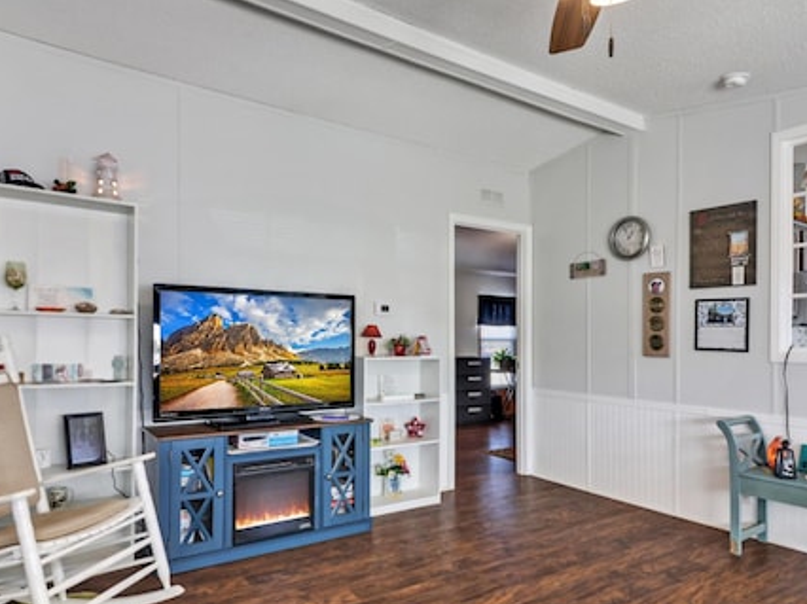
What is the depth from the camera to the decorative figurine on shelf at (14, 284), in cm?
284.6
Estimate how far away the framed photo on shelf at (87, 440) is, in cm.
299.0
